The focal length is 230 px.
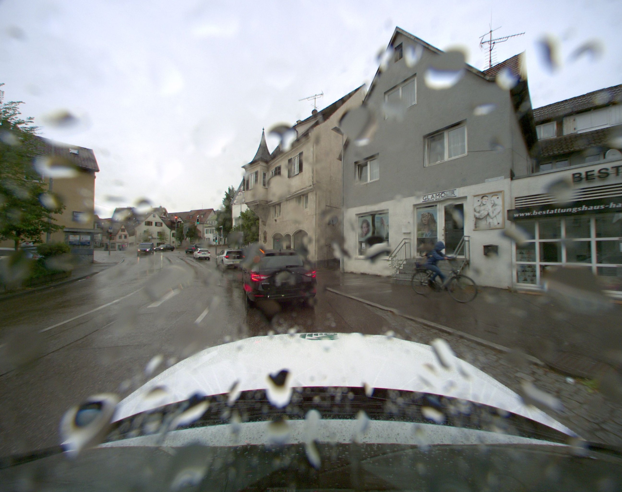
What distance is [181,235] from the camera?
6114cm

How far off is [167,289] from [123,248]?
281 feet

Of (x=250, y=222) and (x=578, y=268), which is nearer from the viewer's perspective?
(x=578, y=268)

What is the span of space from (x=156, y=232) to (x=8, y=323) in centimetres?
7139

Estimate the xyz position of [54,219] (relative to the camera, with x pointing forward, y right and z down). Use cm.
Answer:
(1110, -1244, -119)

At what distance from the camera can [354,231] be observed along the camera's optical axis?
12.9 metres

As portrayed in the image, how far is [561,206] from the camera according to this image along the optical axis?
6.45 metres

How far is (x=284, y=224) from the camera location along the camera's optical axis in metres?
19.4

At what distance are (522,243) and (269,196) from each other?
17.7m

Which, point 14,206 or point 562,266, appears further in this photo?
point 14,206

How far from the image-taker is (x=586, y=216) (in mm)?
6382

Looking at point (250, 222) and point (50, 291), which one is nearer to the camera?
point (50, 291)

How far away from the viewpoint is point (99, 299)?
744 centimetres

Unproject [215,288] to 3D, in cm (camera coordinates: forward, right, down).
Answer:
(892, -384, 165)

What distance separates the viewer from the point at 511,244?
24.5 feet

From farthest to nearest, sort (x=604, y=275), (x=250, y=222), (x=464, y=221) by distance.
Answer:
(x=250, y=222) → (x=464, y=221) → (x=604, y=275)

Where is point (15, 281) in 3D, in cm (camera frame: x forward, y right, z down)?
(865, -1115, 135)

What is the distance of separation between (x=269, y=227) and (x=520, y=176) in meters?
17.5

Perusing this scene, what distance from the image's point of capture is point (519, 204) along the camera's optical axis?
7696 millimetres

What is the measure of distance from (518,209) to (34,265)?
1859 centimetres

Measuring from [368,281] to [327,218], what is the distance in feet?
19.4

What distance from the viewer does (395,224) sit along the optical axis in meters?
11.0

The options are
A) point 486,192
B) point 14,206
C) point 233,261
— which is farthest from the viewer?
point 233,261
